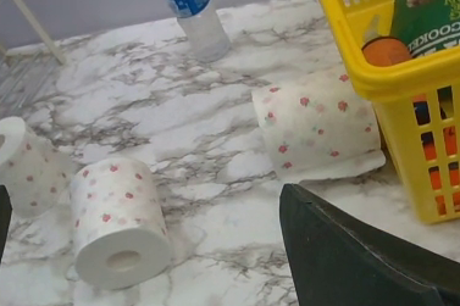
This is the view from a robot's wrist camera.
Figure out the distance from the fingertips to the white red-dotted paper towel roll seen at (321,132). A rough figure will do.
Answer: 39 cm
